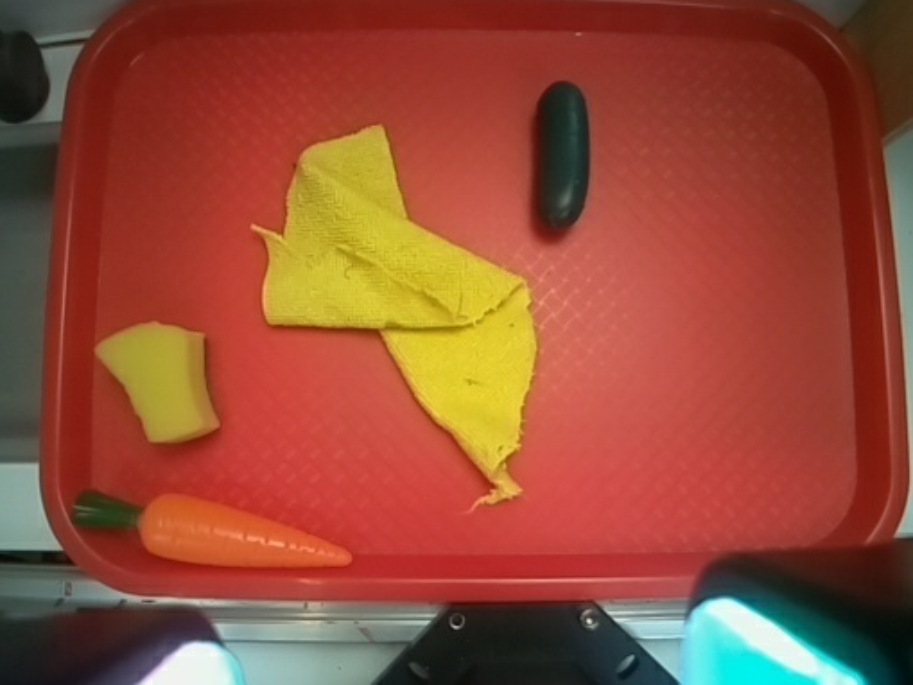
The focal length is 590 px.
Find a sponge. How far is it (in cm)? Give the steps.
Pixel: (158, 381)
Edges: (147, 324), (165, 441)
Apparent size = √((165 - 147)² + (441 - 324)²) = 118 px
Real size ≈ 5.9 cm
Depth = focal length × real size / apparent size = 590 × 5.9 / 118 = 29.5 cm
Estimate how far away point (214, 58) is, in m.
0.322
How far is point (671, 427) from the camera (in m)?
0.309
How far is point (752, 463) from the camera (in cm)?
30.8
